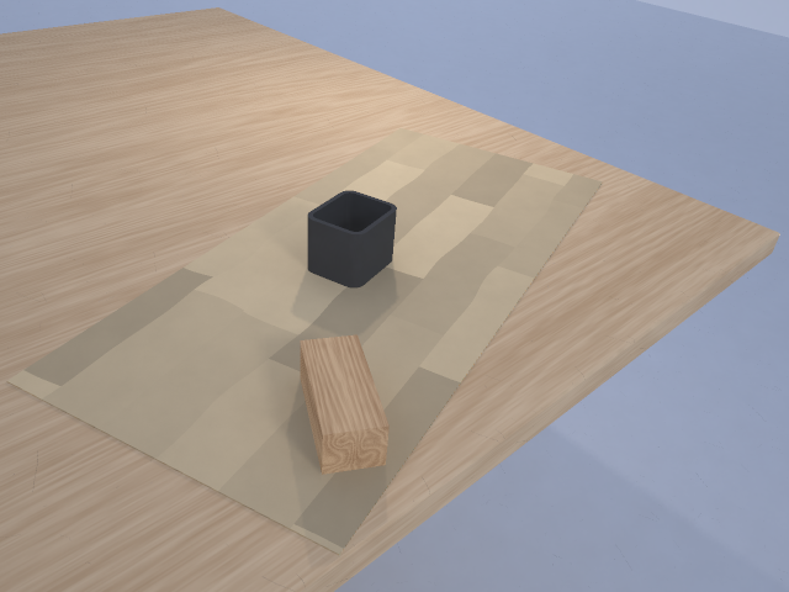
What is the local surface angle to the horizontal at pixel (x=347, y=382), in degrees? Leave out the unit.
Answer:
0
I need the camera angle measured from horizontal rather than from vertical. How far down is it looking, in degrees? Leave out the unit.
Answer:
34
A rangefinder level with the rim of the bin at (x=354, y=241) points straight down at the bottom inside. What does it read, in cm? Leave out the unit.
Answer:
5.1
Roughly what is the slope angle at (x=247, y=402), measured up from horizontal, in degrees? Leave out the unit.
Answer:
0
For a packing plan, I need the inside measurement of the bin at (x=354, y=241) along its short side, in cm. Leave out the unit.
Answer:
5.1
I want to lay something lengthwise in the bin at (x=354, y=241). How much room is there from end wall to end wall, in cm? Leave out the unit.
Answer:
6.2
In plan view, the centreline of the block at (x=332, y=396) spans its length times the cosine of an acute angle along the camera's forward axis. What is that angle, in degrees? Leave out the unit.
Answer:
17
